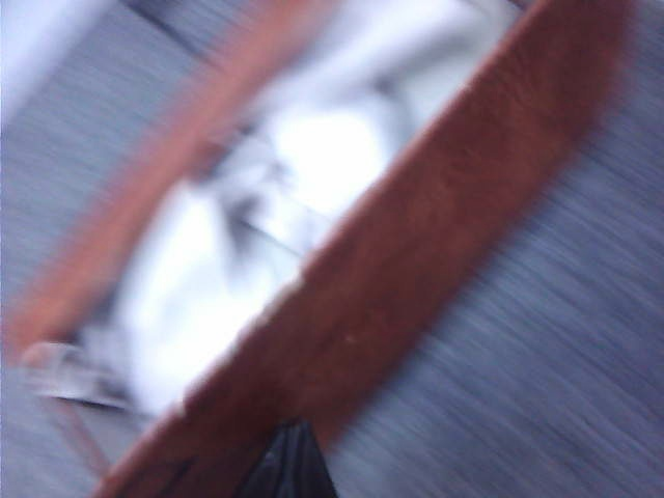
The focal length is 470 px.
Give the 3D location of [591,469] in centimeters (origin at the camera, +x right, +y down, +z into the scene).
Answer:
(6.3, 5.5, 11.8)

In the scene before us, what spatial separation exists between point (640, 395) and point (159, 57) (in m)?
0.18

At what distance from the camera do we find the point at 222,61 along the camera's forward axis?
132 millimetres

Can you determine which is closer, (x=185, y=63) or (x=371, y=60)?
(x=371, y=60)

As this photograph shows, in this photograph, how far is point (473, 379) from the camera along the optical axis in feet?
0.42

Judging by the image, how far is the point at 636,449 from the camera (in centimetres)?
11.7

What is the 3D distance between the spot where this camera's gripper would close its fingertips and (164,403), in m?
0.05

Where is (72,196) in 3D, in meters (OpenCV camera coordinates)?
(-0.098, -0.019, 0.174)

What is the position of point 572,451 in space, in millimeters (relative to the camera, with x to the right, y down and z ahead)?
(59, 52, 120)

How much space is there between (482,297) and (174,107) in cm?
12.3

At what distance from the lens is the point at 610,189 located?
0.419 feet

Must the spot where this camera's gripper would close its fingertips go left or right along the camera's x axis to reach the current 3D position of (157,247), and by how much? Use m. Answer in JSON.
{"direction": "left", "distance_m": 0.041}

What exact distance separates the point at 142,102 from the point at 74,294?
0.251ft

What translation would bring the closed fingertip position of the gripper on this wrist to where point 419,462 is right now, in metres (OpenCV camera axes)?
(0.031, 0.020, 0.031)

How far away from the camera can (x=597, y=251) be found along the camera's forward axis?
4.95 inches

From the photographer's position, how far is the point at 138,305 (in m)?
0.13

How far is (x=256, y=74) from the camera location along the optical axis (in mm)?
128

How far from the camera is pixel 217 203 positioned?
13.0 centimetres

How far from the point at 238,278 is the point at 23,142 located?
4.59 inches

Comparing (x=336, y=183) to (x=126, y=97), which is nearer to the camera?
(x=336, y=183)

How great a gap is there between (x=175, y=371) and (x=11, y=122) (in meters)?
0.13

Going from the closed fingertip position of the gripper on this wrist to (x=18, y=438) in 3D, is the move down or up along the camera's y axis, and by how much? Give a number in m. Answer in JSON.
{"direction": "down", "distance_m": 0.029}

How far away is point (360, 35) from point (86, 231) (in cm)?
11.7

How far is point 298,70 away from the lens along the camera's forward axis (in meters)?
0.13

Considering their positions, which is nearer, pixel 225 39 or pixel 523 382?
pixel 523 382
